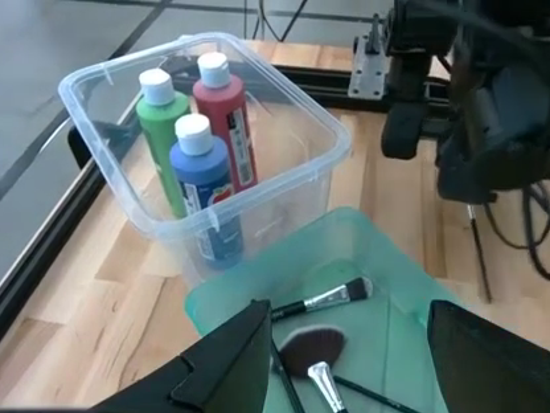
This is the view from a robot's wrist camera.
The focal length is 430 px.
required lateral move for the blue-purple paint bottle seen at (198, 156):
Left
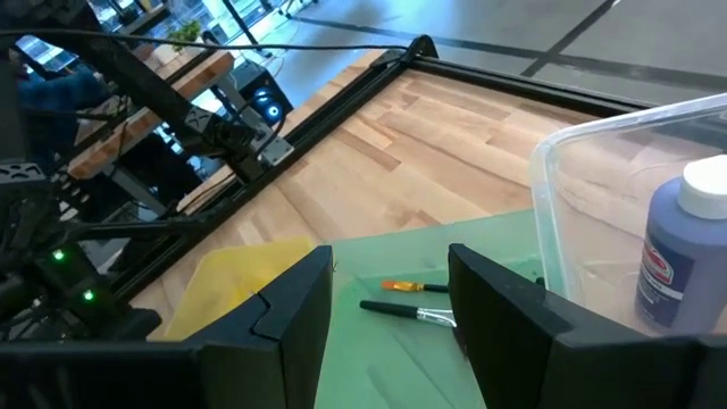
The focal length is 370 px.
required lateral move for the blue-purple paint bottle seen at (683, 274):
Right
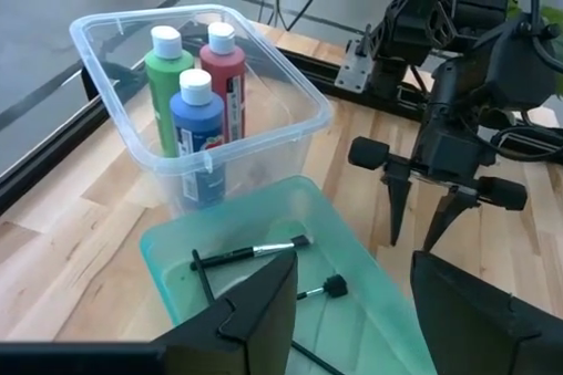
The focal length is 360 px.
required lateral move for the dark-handled brush seen at (251, 252):
Left
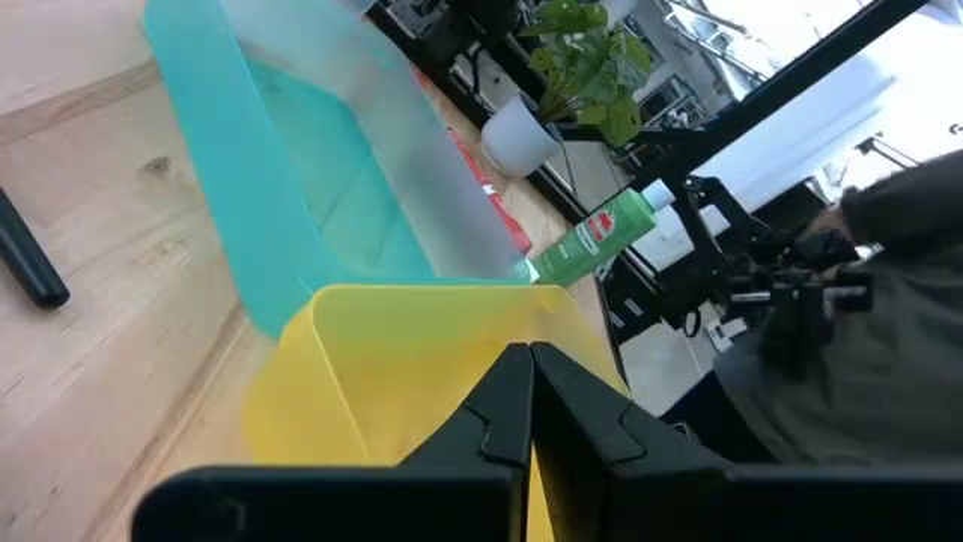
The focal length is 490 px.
required lateral move for the green bottle seen at (620, 223):
Right
